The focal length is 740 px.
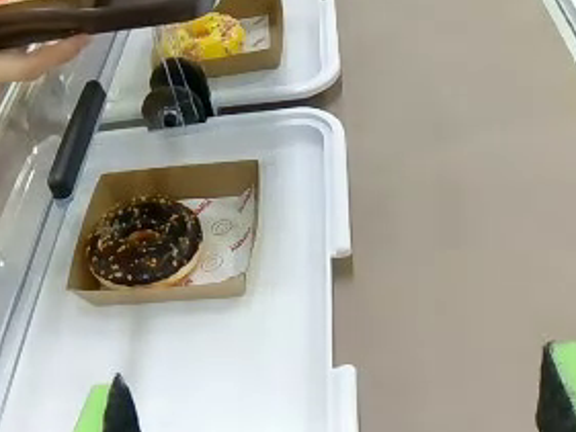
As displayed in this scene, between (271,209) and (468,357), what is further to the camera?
(271,209)

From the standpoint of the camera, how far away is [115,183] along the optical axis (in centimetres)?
62.8

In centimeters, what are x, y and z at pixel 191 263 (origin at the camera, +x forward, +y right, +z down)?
(56.0, -7.3, 3.6)

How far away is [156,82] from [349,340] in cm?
30.1

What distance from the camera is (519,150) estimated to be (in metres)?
0.627

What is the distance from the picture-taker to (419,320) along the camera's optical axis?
0.522 meters

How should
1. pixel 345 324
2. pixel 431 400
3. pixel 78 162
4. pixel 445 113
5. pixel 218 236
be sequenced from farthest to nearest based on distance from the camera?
1. pixel 445 113
2. pixel 218 236
3. pixel 345 324
4. pixel 431 400
5. pixel 78 162

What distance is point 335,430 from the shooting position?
0.442m

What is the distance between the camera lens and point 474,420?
46.0 cm

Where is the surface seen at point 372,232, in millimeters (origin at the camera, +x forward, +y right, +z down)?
(587, 67, 13)

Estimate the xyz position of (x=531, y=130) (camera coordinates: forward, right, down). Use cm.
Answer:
(64.4, 22.0, -7.5)

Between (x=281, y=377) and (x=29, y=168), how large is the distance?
21.7 cm

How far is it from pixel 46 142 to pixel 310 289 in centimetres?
22.6

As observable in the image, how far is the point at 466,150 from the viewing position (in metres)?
0.637

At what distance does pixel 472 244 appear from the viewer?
0.564m

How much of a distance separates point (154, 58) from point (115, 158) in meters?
0.131

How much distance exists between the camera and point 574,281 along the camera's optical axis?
52.2cm

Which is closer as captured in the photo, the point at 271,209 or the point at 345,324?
the point at 345,324

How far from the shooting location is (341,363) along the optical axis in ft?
1.660

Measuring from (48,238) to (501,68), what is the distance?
0.508 m

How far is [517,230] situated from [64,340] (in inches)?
14.16

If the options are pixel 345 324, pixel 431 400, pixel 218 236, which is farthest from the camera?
pixel 218 236
